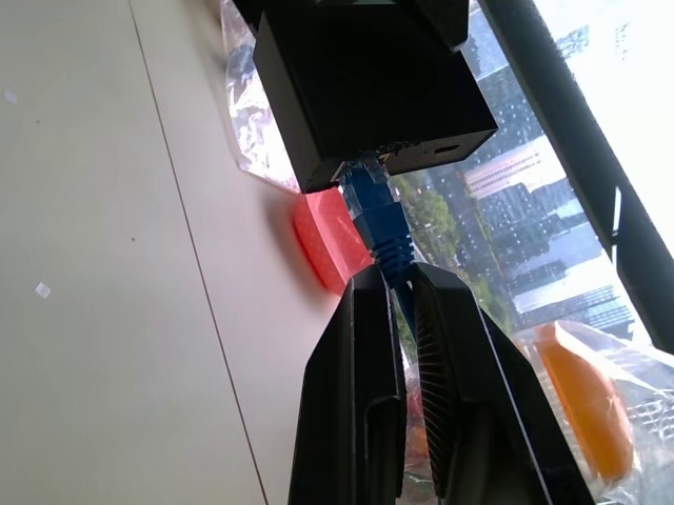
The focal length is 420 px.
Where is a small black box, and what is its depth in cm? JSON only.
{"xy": [359, 81], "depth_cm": 10.1}
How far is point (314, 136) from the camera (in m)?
0.095
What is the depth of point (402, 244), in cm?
9.3
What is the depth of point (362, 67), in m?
0.102
